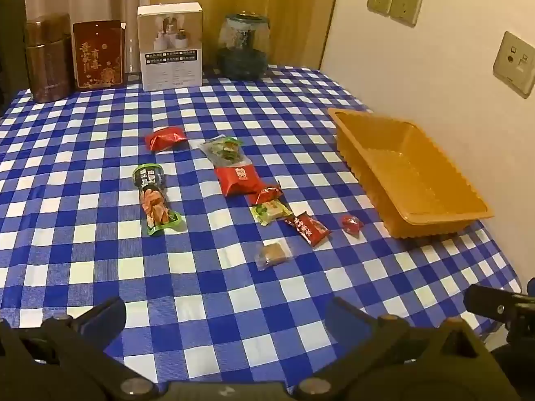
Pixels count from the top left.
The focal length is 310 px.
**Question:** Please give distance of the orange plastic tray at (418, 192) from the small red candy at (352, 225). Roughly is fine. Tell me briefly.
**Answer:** 8 in

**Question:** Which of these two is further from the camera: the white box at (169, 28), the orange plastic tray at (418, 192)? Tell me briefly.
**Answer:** The white box, I'd say.

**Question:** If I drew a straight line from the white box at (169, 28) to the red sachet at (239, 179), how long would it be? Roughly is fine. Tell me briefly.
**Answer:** 15 in or so.

